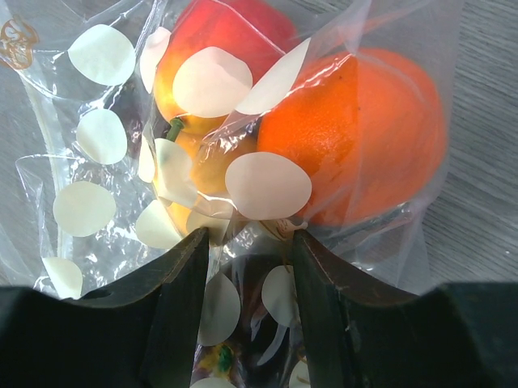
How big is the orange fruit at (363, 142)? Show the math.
Actual size ~ 5.8 cm
Endpoints: (312, 64), (402, 202)
Size in the image = sqrt((402 - 312)**2 + (202 - 64)**2) = 165 px
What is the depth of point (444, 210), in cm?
16.6
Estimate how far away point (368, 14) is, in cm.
16.1
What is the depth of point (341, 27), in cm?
16.4
